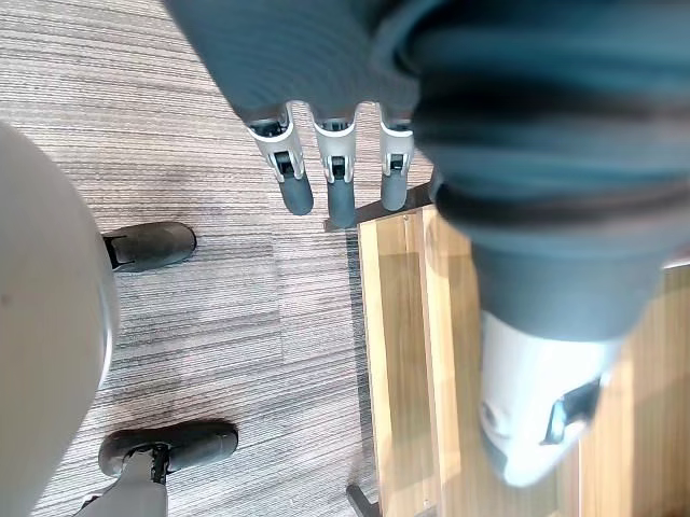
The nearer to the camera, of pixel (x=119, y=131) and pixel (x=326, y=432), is pixel (x=119, y=131).
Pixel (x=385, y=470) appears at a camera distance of 54.4 cm.
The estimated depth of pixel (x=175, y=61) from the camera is 47.8 cm.
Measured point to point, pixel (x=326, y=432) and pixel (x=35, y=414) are 53.4 cm apart.
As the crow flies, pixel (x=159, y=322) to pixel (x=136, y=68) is 36.3 cm.
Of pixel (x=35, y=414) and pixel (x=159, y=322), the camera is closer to pixel (x=35, y=414).
